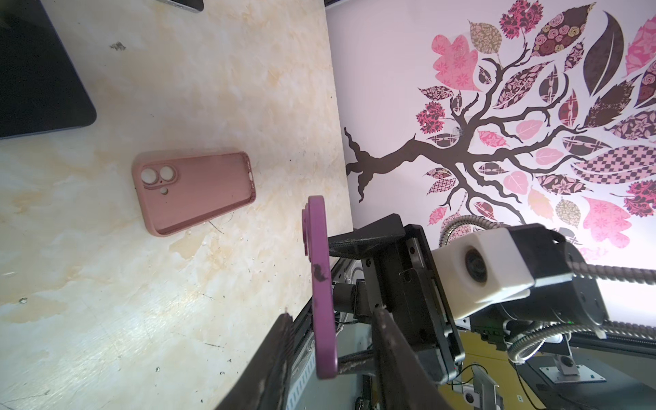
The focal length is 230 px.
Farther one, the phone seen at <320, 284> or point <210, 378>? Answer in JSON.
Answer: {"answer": "point <210, 378>"}
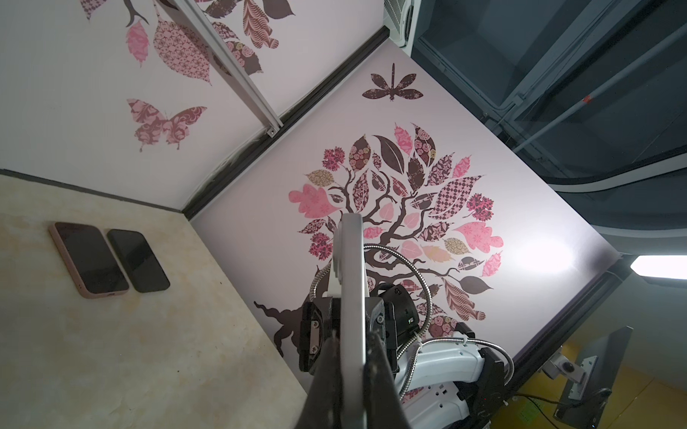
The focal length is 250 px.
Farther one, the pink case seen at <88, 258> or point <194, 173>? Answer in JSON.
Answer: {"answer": "point <194, 173>"}
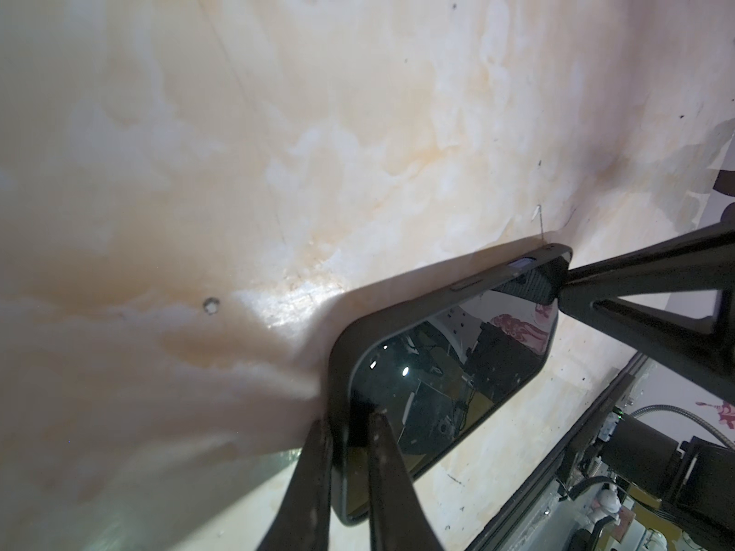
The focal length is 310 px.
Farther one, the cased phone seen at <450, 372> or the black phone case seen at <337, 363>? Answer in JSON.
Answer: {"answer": "cased phone"}
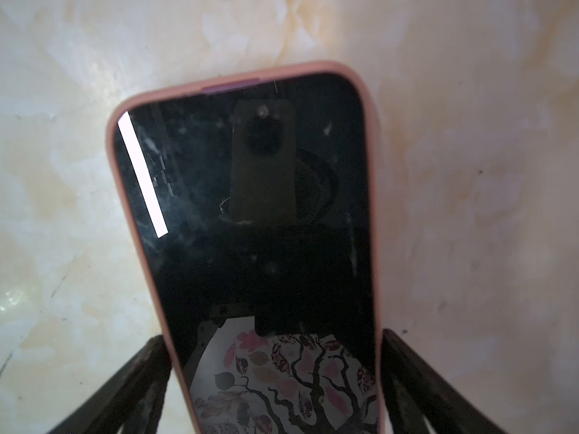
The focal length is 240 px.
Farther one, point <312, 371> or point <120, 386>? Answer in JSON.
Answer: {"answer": "point <312, 371>"}
